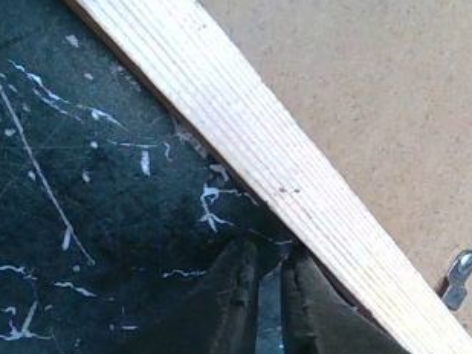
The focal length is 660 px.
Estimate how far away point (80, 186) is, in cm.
12.7
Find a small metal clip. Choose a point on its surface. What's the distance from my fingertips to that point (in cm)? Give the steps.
Where the fingertips would meet: pixel (266, 254), depth ≈ 14.9 cm
Small metal clip: pixel (452, 292), depth ≈ 17.3 cm
Forward = object depth − fingertip depth = 17.3 − 14.9 = 2.4 cm
Right of the fingertips ≈ 4.9 cm
Down from the fingertips ≈ 1.3 cm
Distance = √(forward² + right² + down²) = √(2.4² + 4.9² + 1.3²) = 5.6 cm
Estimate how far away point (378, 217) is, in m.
0.15
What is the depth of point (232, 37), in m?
0.12
